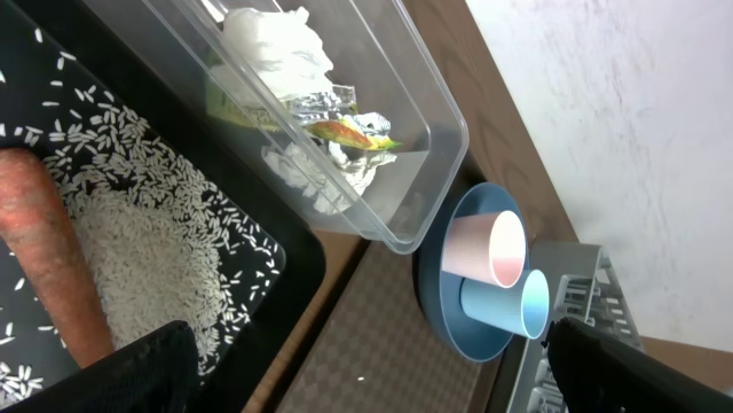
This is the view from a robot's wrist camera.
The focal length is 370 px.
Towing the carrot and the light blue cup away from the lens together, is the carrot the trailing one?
yes
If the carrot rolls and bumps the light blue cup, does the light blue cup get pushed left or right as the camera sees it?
right
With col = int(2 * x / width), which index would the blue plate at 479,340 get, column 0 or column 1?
column 1
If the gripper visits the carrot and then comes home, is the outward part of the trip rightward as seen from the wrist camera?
no
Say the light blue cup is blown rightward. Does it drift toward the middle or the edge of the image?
the edge
